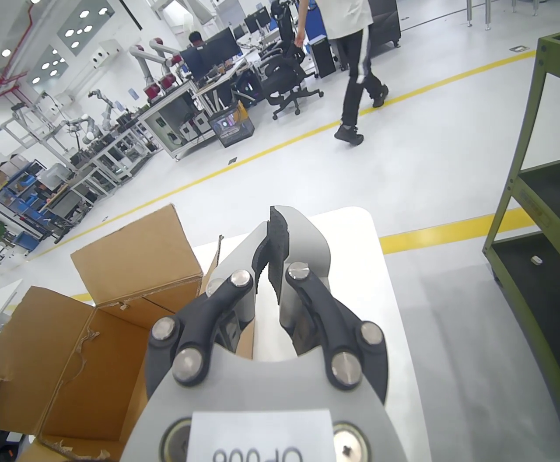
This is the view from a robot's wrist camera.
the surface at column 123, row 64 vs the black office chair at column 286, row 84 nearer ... The black office chair at column 286, row 84.
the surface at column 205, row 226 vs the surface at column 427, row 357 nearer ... The surface at column 427, row 357.
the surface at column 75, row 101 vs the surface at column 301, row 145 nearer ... The surface at column 301, row 145.
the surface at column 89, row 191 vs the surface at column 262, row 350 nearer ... The surface at column 262, row 350.
